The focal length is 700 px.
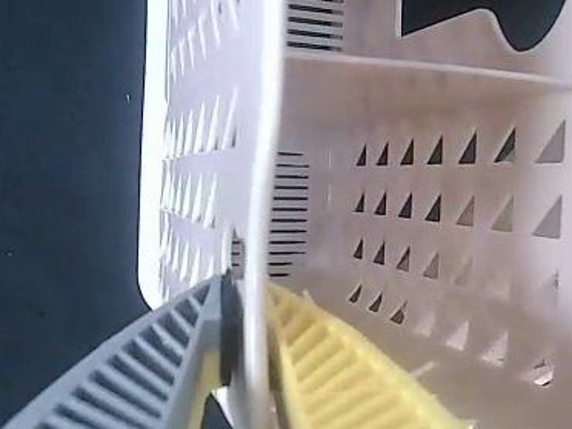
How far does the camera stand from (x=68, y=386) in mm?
97

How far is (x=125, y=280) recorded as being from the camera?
0.936 ft

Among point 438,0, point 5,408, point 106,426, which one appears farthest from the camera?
point 5,408

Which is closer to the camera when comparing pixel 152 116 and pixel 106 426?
pixel 106 426

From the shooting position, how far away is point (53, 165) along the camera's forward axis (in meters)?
0.288

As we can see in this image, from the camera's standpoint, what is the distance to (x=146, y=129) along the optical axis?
11.00 inches

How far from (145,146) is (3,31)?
78 millimetres

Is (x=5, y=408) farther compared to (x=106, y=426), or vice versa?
(x=5, y=408)

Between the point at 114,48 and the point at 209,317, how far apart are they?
0.634 ft

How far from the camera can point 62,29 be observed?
11.22 inches

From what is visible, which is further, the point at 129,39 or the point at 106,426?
the point at 129,39

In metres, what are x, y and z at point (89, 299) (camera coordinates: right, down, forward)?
(-0.079, 0.034, 0.288)

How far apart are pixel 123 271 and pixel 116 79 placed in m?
0.078

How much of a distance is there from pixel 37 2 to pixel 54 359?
5.75 inches

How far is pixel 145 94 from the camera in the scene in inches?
11.03

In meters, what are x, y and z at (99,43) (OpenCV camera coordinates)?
(-0.075, -0.069, 0.282)

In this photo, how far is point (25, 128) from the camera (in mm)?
290

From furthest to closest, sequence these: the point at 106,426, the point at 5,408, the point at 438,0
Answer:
the point at 5,408 > the point at 438,0 > the point at 106,426

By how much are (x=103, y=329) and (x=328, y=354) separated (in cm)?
20.0

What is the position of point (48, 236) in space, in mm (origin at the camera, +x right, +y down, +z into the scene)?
(-97, 9, 290)

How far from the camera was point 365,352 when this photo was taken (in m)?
0.105

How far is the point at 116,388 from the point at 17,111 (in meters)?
0.221

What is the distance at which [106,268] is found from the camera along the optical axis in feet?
0.939
